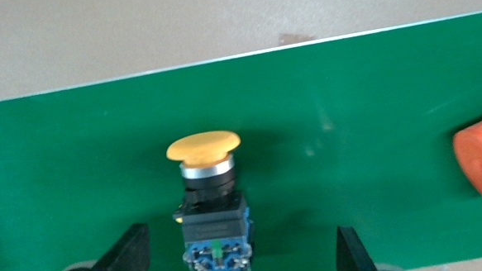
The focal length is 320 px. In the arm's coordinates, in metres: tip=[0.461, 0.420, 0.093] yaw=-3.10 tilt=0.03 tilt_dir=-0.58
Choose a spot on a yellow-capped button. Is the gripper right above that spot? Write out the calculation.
Yellow-capped button: pixel (211, 207)
Going straight down, the gripper lands at: (245, 232)
Error right in the picture ≈ -0.017 m
Error up in the picture ≈ 0.013 m
Picture right, in the arm's axes = (cos(yaw), sin(yaw)) = (cos(-3.10), sin(-3.10)) = (-0.999, -0.042)
Picture up, in the arm's axes = (-sin(yaw), cos(yaw)) = (0.042, -0.999)
Move = error right · picture right + error up · picture up = -0.017 · (-0.999, -0.042) + 0.013 · (0.042, -0.999) = (0.018, -0.012) m
Goal = tip + move = (0.461, 0.420) + (0.018, -0.012) = (0.479, 0.408) m
Length of the move = √(0.018² + (-0.012)²) = 0.022 m
Lined up (within 0.02 m)? 0.022 ≥ 0.02, so no
